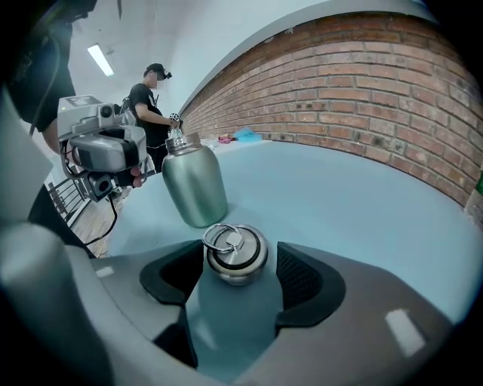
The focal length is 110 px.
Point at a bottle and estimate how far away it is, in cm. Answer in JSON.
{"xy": [192, 175], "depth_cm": 12.4}
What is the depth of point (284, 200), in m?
0.19
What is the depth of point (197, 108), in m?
1.47
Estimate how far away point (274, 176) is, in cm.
27.4
